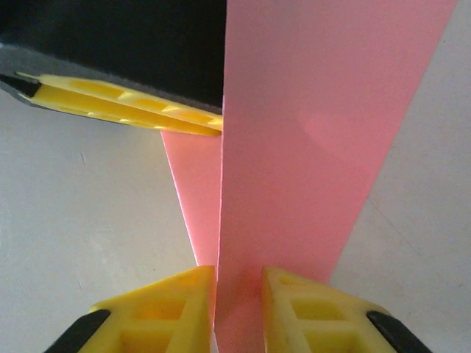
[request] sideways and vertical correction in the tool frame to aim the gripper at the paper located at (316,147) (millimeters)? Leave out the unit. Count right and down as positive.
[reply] [26, -37]
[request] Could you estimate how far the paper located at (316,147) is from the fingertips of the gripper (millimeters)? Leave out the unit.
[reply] 51
